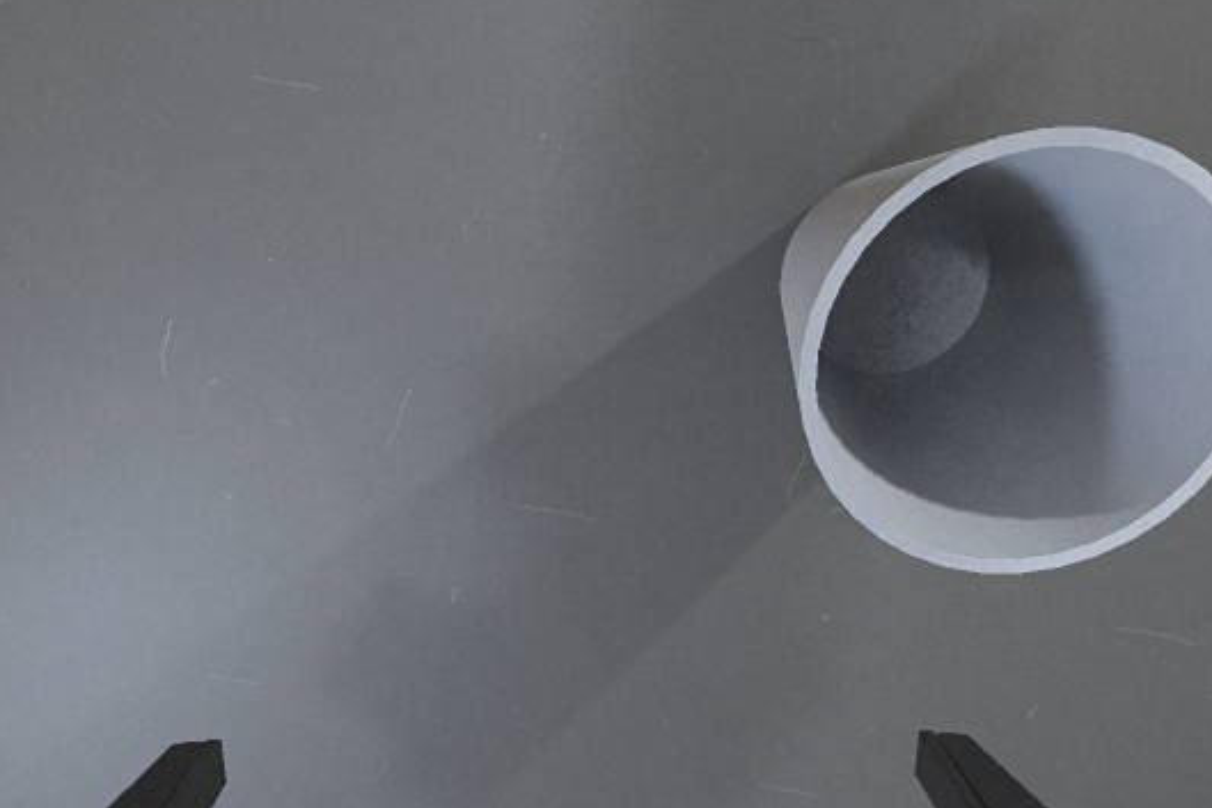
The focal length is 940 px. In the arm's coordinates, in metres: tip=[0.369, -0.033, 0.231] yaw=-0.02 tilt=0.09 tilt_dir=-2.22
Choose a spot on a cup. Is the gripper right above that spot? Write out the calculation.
Cup: pixel (1027, 344)
Where the gripper would land: (593, 402)
Error right in the picture ≈ 0.106 m
Error up in the picture ≈ 0.025 m
Picture right, in the arm's axes = (cos(yaw), sin(yaw)) = (cos(-0.02), sin(-0.02)) = (1.000, -0.020)
Picture up, in the arm's axes = (-sin(yaw), cos(yaw)) = (0.020, 1.000)
Move = error right × picture right + error up × picture up = 0.106 × (1.000, -0.020) + 0.025 × (0.020, 1.000) = (0.106, 0.023) m
Target = tip + move = (0.369, -0.033) + (0.106, 0.023) = (0.475, -0.010) m
Length of the move = √(0.106² + 0.023²) = 0.108 m
Lined up (within 0.02 m)? 0.108 ≥ 0.02, so no
